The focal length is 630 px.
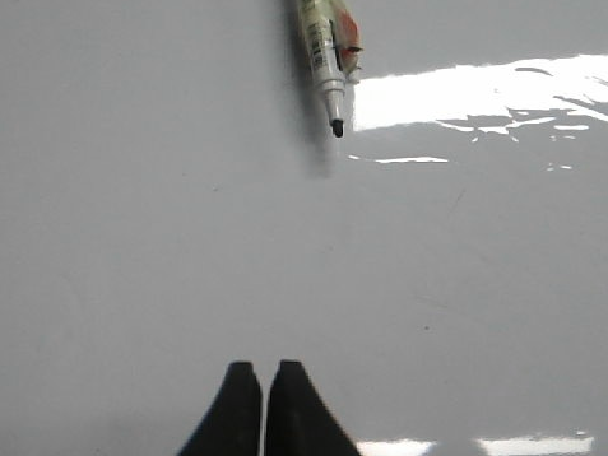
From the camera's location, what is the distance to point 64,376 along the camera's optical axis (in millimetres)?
268

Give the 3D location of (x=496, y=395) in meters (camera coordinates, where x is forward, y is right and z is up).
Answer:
(0.270, 0.080, -0.070)

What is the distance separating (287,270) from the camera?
28.5 centimetres

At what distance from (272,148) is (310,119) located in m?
0.025

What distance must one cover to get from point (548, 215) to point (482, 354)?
0.073 metres

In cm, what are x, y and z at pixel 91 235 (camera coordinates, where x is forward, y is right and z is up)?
(29.0, -10.0, -0.3)

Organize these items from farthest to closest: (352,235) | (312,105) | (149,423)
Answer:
(312,105) > (352,235) > (149,423)

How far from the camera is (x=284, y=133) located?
30.9cm

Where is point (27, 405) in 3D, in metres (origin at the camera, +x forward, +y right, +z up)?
(0.263, -0.118, -0.076)

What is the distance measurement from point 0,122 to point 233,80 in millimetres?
119

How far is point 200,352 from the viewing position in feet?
0.893

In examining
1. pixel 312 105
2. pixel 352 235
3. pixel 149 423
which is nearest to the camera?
pixel 149 423

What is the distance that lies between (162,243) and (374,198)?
10.1 cm

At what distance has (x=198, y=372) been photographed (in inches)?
10.61

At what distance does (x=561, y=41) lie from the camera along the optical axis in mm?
327

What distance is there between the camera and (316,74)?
294mm

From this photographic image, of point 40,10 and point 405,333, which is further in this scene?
point 40,10

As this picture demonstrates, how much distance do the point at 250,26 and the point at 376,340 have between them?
0.174 metres

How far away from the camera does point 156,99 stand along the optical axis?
314 mm

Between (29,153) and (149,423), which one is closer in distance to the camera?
(149,423)

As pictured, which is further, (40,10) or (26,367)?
(40,10)

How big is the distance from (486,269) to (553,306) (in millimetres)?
32

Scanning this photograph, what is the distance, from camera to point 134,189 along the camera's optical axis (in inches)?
11.71
